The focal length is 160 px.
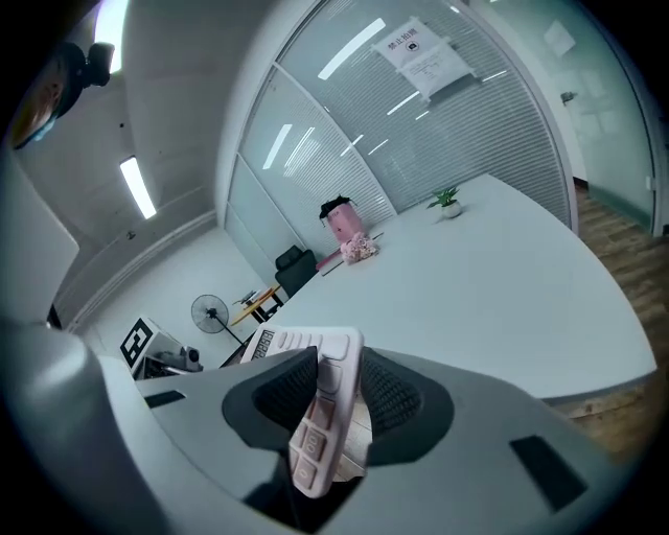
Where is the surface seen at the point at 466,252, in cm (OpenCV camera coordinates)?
(26.6, -3.7, 27.3)

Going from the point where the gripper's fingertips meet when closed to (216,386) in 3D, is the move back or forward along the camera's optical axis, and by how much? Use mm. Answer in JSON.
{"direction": "back", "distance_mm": 57}

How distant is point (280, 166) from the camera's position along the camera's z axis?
134.2cm

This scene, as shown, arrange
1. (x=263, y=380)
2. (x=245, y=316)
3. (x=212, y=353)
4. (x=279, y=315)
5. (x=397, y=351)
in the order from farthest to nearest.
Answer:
1. (x=212, y=353)
2. (x=245, y=316)
3. (x=279, y=315)
4. (x=397, y=351)
5. (x=263, y=380)

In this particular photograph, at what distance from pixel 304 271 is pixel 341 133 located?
4.378 feet

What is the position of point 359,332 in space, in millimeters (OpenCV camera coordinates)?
(16, 47, 114)

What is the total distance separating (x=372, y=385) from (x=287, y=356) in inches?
2.26

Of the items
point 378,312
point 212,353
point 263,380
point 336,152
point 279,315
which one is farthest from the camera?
point 212,353

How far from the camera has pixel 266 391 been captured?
0.192ft

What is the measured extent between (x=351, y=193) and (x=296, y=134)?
71.2cm

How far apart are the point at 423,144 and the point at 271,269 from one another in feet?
9.129

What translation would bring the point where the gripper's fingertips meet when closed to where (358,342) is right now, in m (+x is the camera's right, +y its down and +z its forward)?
(0.022, 0.000, 0.003)

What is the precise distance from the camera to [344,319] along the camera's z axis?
36.2 centimetres

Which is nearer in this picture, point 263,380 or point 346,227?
point 263,380

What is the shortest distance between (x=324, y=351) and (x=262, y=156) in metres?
1.958

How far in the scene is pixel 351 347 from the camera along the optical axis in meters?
0.109

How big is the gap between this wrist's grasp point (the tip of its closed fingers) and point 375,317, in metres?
0.212

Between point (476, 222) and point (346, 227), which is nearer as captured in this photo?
point (476, 222)

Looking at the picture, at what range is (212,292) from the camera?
2870 millimetres

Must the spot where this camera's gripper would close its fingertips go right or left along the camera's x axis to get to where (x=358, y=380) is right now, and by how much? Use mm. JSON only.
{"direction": "right", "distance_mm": 22}

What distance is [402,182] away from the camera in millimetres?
915

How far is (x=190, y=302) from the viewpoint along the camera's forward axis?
2585 millimetres

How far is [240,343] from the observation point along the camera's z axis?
2.799 m

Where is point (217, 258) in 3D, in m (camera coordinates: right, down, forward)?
(-2.671, -0.264, 3.046)

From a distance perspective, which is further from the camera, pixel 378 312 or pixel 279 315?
pixel 279 315

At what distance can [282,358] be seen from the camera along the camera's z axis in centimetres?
8.6

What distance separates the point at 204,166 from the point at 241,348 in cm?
367.4
